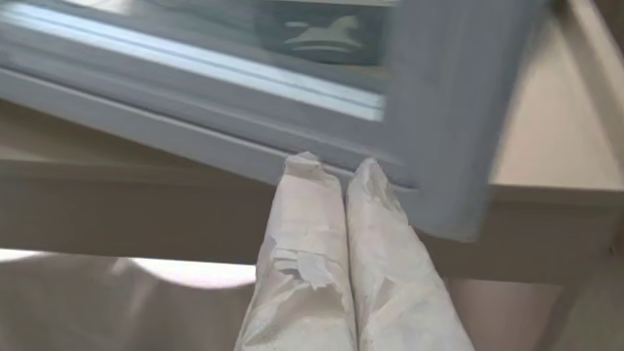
Looking at the spot at pixel (x=225, y=228) and the spot at pixel (x=148, y=131), what sits nearer the lens is the spot at pixel (x=148, y=131).
From the spot at pixel (x=148, y=131) to the spot at pixel (x=433, y=126) it is 0.166 m.
The spot at pixel (x=189, y=50) appears at a camera distance of 0.369 m.
Between the spot at pixel (x=433, y=126) and the spot at pixel (x=314, y=19), the one closer to the camera is the spot at pixel (x=433, y=126).
By my estimate, the spot at pixel (x=266, y=104) is 0.334 m from the camera.
The z-distance from the camera to the spot at pixel (x=471, y=55) is 0.264 m.
